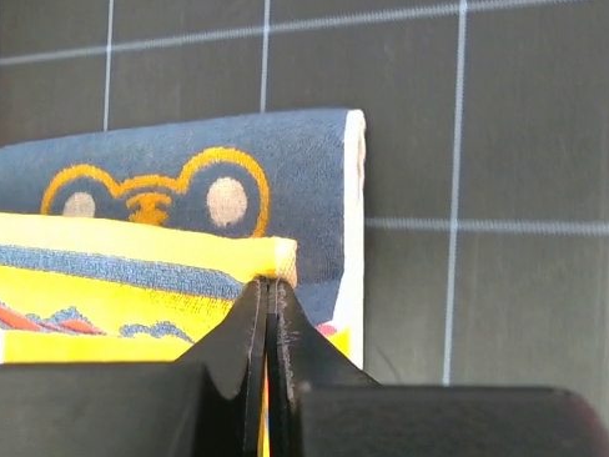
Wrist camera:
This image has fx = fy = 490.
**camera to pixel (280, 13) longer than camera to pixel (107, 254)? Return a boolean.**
True

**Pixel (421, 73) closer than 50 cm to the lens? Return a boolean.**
True

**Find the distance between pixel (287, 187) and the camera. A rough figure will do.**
Roughly 25 cm.

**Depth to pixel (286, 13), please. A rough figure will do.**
It's 27 cm away.

